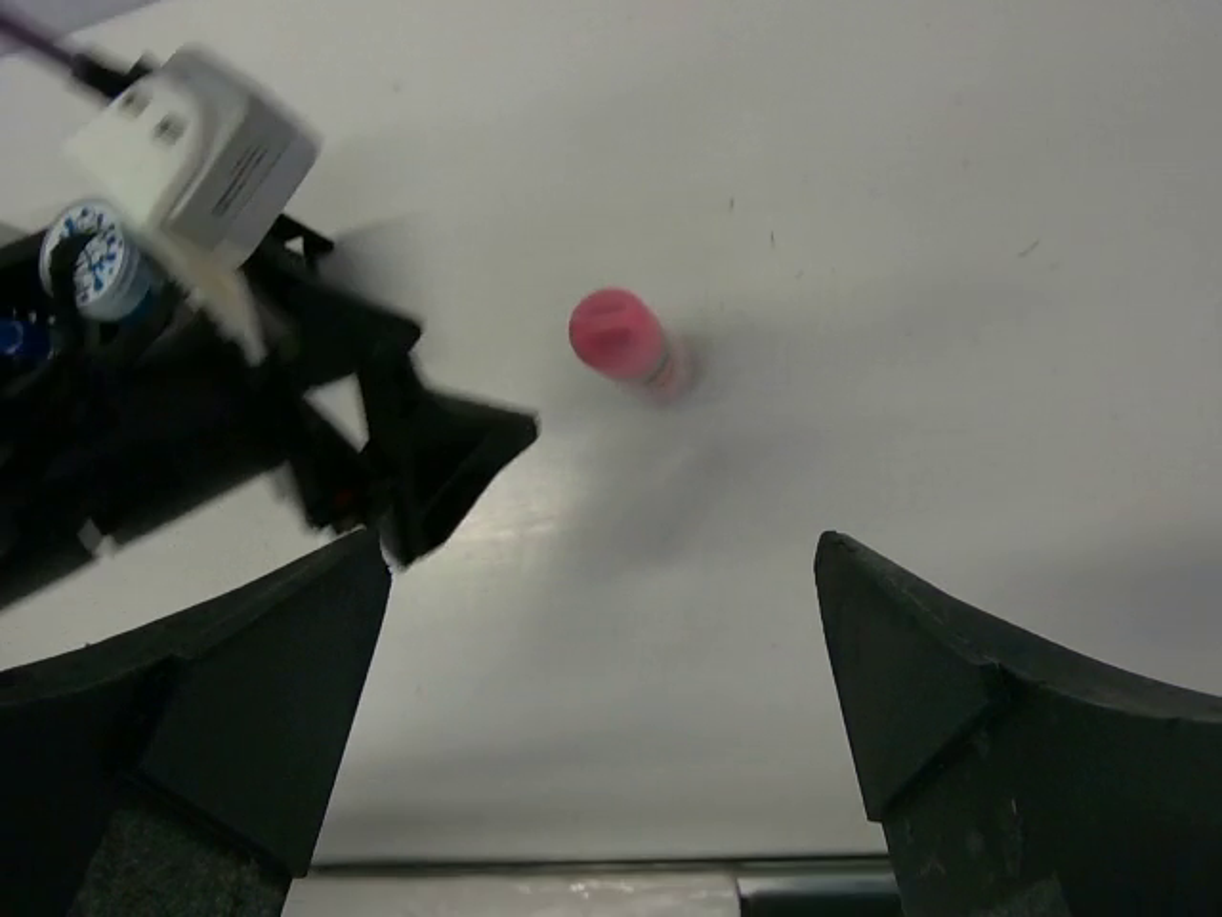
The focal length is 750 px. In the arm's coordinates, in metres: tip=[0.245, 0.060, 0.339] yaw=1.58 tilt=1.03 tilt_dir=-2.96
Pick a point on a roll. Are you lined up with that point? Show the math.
Roll: pixel (90, 256)
Where the gripper would land if it went straight down: (774, 552)
Gap right in the image ≈ -0.346 m
Gap up in the image ≈ 0.159 m
Image right, in the arm's axes = (cos(yaw), sin(yaw)) = (cos(1.58), sin(1.58)) = (-0.009, 1.000)
Image up, in the arm's axes = (-sin(yaw), cos(yaw)) = (-1.000, -0.009)
Move = gap right × image right + gap up × image up = -0.346 × (-0.009, 1.000) + 0.159 × (-1.000, -0.009) = (-0.156, -0.347) m
Target = tip + move = (0.245, 0.060) + (-0.156, -0.347) = (0.089, -0.287) m
Length of the move = √((-0.156)² + (-0.347)²) = 0.380 m
Lined up (within 0.02 m)? 0.380 ≥ 0.02, so no
